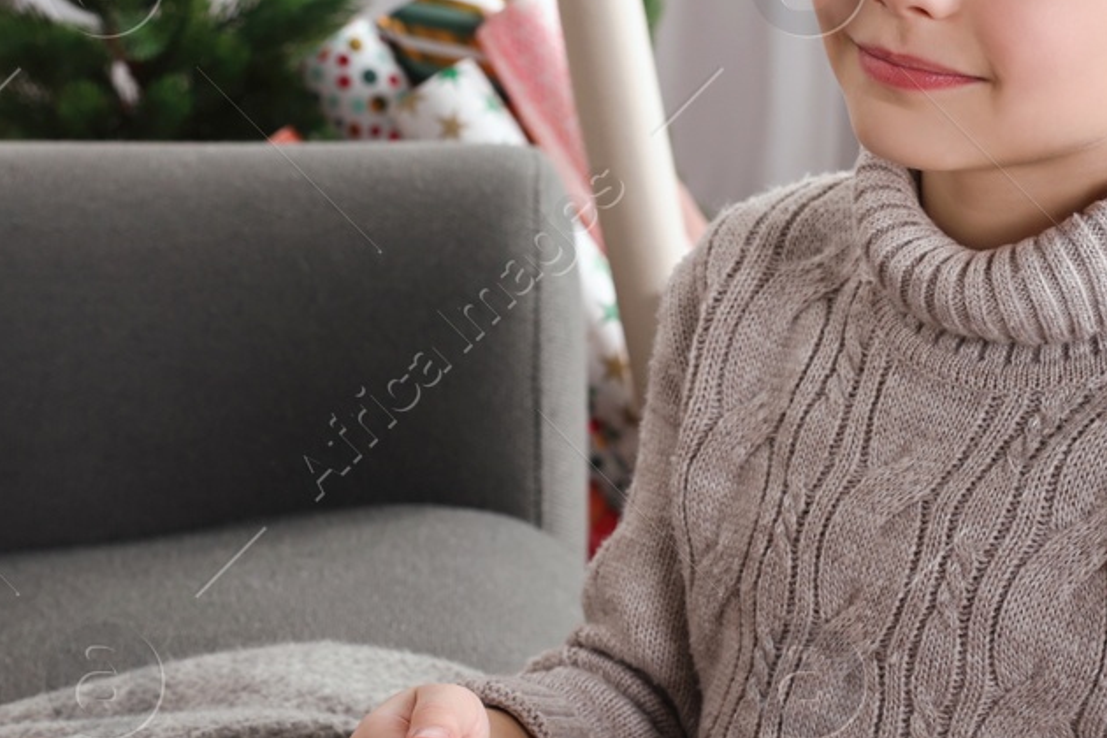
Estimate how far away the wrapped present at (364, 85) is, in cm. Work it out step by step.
Edge pixels: (345, 24), (401, 138)
Real size: about 10.8 cm
Size in pixels = sqrt((401 - 345)^2 + (138 - 24)^2) = 127 px
Focal length: about 2310 px
Depth = focal length * real size / size in pixels = 2310 * 10.8 / 127 = 196.4 cm
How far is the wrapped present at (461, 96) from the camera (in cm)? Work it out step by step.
Edge pixels: (395, 120), (520, 126)
Real size: about 10.2 cm
Size in pixels = sqrt((520 - 395)^2 + (126 - 120)^2) = 125 px
Depth = focal length * real size / size in pixels = 2310 * 10.2 / 125 = 188.5 cm
